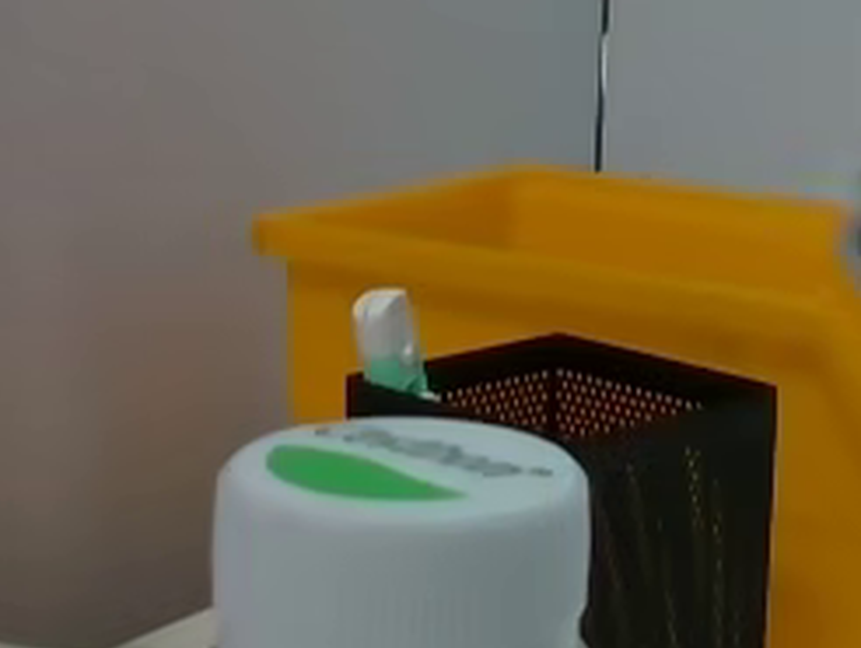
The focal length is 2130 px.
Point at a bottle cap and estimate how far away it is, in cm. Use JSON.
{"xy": [400, 558], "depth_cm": 16.9}
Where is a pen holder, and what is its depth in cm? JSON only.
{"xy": [673, 443], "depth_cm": 45.7}
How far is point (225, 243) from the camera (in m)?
0.71
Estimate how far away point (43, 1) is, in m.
0.62
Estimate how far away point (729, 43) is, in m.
0.94
